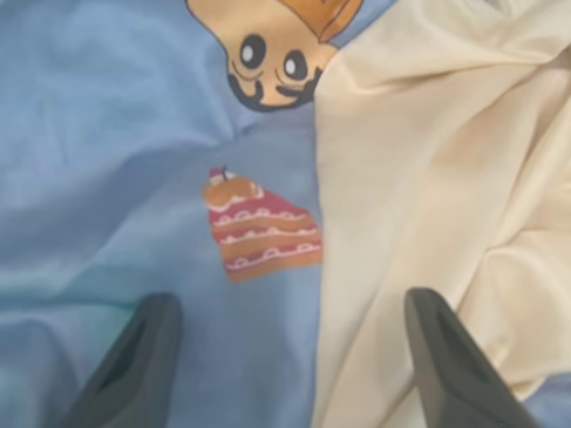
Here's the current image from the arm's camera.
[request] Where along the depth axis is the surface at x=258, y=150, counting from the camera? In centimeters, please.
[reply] Its depth is about 9 centimeters.
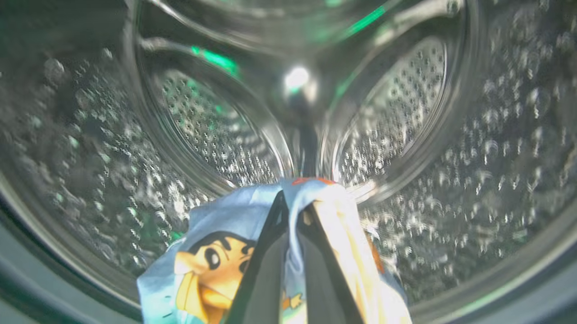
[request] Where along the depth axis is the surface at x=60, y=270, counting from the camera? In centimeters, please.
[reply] Its depth is about 13 centimeters.
